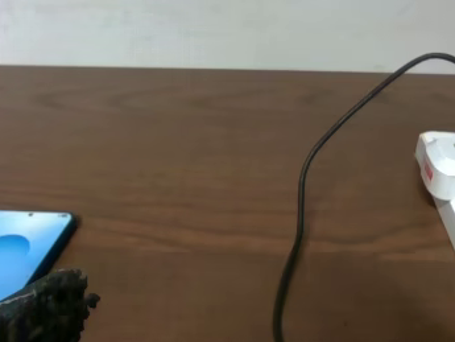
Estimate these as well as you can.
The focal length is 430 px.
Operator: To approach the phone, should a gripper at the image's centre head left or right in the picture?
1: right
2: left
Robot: 2
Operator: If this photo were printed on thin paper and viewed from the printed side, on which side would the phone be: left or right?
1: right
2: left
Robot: 2
